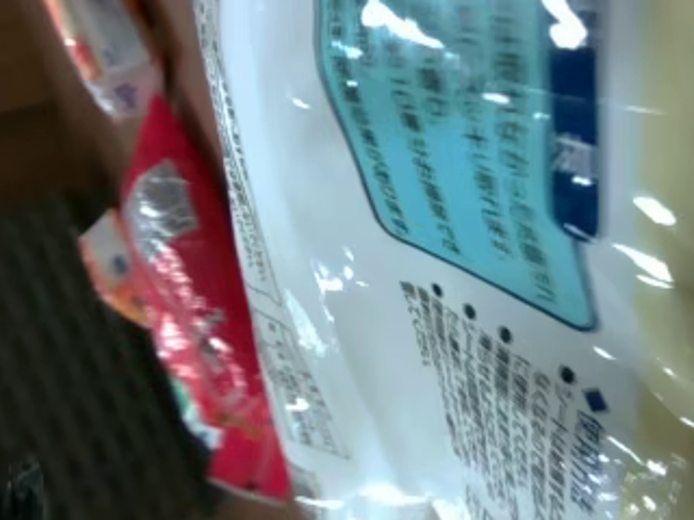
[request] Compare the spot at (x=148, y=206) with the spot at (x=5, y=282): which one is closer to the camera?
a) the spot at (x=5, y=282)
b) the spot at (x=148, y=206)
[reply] b
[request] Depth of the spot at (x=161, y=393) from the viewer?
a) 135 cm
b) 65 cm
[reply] b
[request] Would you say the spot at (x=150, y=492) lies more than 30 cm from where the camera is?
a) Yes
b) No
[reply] a
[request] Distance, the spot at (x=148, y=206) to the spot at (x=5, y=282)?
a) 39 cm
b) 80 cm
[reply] a
